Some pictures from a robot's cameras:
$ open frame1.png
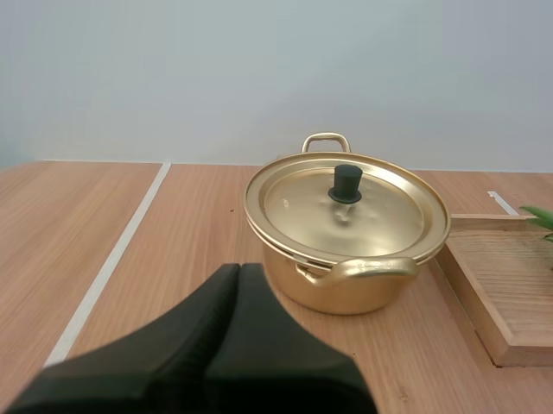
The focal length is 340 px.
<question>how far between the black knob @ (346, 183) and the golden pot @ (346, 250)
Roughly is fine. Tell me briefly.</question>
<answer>Just about 60 millimeters.</answer>
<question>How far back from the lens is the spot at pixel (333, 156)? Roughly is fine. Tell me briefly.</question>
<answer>The camera is 354 millimeters from the spot at pixel (333, 156).</answer>
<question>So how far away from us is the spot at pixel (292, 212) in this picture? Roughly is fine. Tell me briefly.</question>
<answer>Depth: 272 millimeters.</answer>
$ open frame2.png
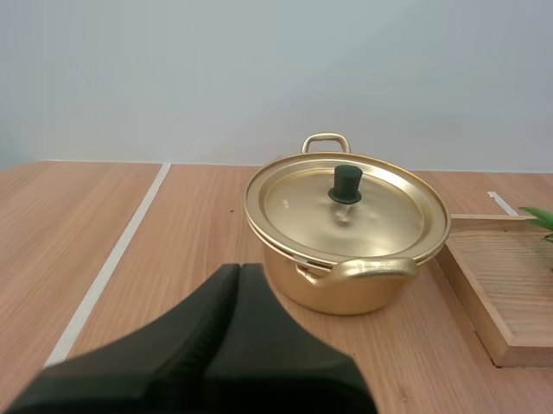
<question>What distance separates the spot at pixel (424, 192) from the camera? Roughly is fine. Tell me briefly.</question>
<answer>304 millimeters from the camera.</answer>
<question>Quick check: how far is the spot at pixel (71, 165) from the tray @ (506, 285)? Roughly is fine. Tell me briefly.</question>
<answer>They're about 556 millimeters apart.</answer>
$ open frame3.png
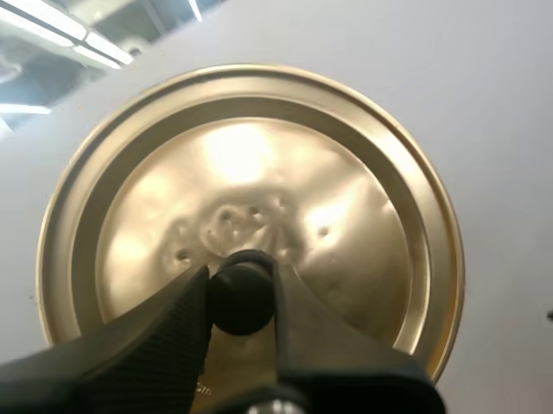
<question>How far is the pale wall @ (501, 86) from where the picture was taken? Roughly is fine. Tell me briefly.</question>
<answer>388 millimeters.</answer>
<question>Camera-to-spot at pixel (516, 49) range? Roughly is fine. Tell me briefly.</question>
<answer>About 378 millimeters from the camera.</answer>
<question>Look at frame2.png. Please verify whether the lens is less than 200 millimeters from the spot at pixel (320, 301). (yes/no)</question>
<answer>No.</answer>
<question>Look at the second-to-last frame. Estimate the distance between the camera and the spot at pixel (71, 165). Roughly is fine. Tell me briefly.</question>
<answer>It's 483 millimeters away.</answer>
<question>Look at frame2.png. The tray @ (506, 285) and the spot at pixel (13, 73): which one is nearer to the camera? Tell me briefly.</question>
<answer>The tray @ (506, 285) sits closer.</answer>
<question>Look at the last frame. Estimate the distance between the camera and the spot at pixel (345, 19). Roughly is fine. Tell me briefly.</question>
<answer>I'd estimate 358 millimeters.</answer>
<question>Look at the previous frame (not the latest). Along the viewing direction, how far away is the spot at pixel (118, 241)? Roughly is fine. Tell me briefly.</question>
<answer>Around 345 millimeters.</answer>
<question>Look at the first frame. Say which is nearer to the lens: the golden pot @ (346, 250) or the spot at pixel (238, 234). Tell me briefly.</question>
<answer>The closer one is the golden pot @ (346, 250).</answer>
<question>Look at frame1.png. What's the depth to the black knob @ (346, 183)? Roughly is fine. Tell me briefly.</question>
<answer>Depth: 270 millimeters.</answer>
